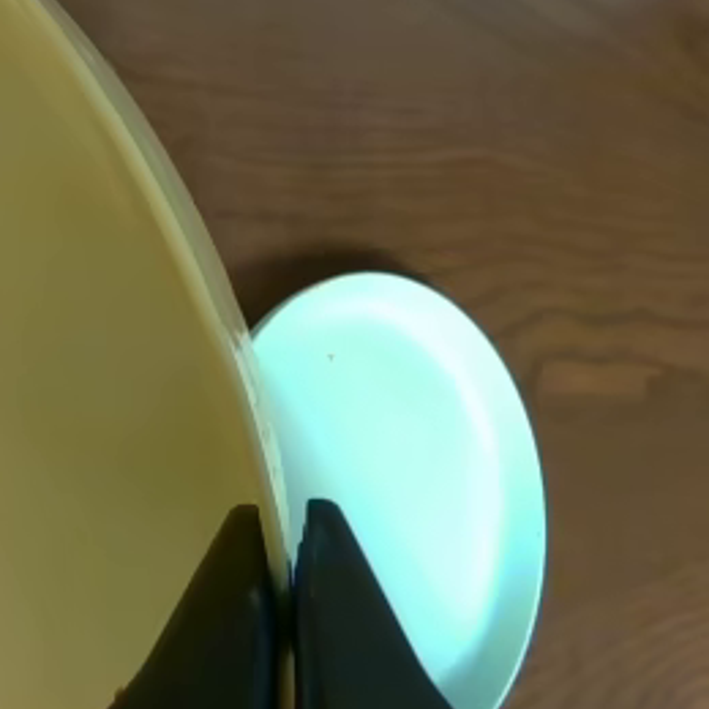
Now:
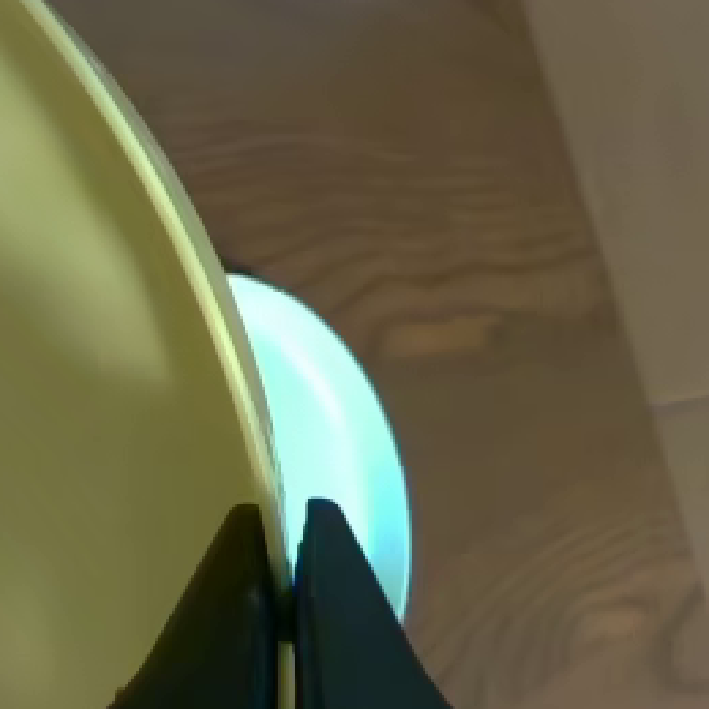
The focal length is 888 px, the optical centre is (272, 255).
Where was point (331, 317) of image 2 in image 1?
[497, 340]
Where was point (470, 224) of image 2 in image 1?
[644, 271]
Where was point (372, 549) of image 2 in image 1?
[501, 581]
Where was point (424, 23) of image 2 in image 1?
[629, 57]
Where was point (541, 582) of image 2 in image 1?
[660, 652]
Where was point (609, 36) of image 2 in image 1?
out of view
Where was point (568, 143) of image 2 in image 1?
out of view
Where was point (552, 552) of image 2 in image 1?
[676, 624]
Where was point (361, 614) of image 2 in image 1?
on the gripper
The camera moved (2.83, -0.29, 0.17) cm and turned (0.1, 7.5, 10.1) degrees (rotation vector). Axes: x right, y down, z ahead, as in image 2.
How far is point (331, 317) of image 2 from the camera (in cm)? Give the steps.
Match in image 1: (497, 340)
Lens distortion: small
Without the rotation = (497, 340) rotated by (-0.1, -7.5, -10.1) degrees = (388, 310)
Parallax in x = 388 - 331 = 57 px
Pixels from centre = 388 - 272 = 116 px
Depth = (focal length * move right - pixels from centre * move ahead) / parallax = (888 * 2.83 - 116 * 0.17) / 57 = (2513.04 - 19.72) / 57 = 2493.32 / 57 = 43.7 cm
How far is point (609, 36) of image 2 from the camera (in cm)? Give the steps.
Match in image 1: out of view, so can't triangulate
Depth by eye ~ 65.4 cm
